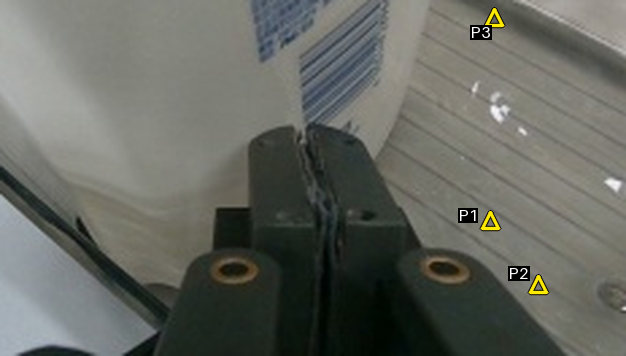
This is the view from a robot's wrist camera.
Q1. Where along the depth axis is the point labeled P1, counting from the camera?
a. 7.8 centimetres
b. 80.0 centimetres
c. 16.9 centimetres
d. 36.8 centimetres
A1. c.

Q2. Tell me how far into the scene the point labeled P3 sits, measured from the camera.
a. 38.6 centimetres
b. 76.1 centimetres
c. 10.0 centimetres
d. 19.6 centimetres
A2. d.

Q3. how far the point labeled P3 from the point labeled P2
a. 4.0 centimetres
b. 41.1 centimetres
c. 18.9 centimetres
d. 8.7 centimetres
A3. d.

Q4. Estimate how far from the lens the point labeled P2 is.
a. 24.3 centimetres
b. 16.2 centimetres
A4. b.

